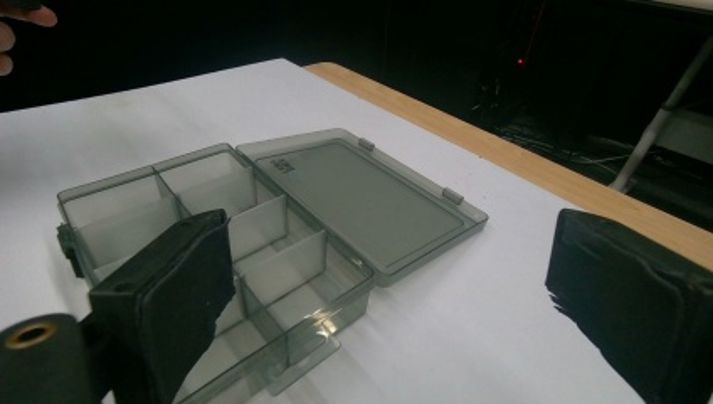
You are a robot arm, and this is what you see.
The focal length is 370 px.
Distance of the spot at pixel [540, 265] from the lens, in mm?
~292mm
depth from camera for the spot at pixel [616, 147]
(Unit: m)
~1.709m
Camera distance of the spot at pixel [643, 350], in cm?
~6.4cm
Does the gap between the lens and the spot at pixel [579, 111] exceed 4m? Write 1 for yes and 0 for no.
0
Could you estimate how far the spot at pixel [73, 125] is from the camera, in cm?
~41.3cm
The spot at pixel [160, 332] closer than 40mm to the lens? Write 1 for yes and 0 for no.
0
